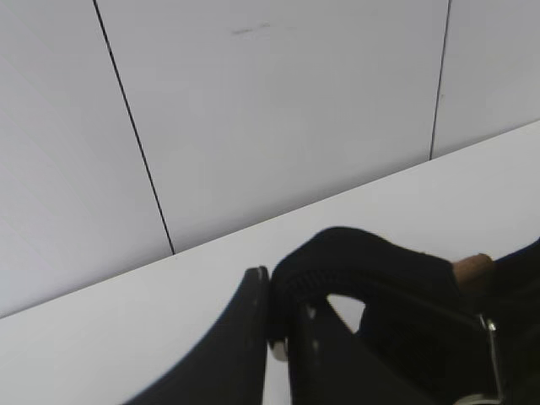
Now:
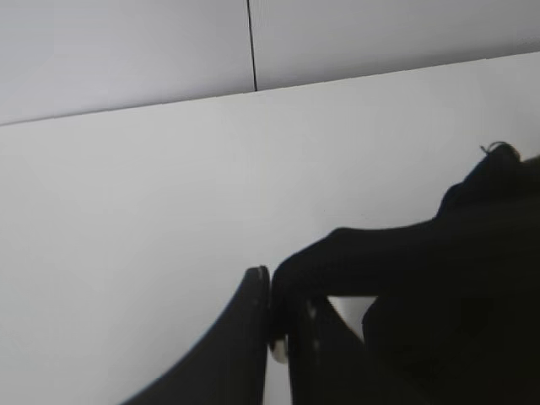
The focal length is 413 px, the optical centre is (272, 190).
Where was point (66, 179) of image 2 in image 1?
out of view
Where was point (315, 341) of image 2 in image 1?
on the gripper
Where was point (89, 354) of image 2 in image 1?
out of view
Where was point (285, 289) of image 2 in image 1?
on the gripper
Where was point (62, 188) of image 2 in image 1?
out of view
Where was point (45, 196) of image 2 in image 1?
out of view
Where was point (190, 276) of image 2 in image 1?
out of view
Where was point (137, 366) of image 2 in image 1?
out of view
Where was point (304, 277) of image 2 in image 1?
on the gripper
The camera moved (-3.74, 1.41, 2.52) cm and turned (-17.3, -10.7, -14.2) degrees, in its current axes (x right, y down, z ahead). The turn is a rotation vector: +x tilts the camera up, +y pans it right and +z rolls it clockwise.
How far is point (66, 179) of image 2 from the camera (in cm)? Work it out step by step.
Match in image 1: out of view, so can't triangulate
Depth ≈ 37.6 cm
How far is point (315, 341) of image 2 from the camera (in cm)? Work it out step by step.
Match in image 1: it moves with the camera, so can't triangulate
Depth ≈ 8.0 cm
